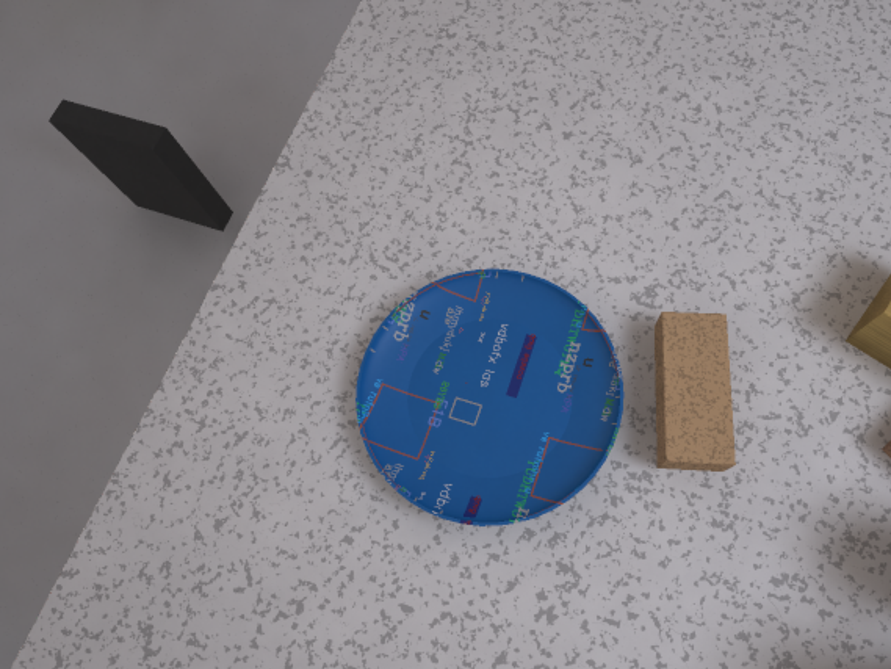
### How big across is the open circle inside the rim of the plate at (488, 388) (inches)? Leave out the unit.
8.8

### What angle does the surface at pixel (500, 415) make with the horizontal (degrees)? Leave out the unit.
0

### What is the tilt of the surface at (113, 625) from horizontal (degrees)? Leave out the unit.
0

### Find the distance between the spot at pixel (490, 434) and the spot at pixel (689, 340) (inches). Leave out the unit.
7.3

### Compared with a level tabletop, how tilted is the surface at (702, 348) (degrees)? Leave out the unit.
0

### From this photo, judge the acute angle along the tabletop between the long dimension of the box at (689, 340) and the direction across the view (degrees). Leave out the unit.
85

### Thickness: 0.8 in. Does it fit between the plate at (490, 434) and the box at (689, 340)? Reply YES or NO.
YES.

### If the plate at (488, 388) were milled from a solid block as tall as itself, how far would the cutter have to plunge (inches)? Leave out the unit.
0.8

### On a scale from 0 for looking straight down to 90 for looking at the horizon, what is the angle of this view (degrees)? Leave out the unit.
23

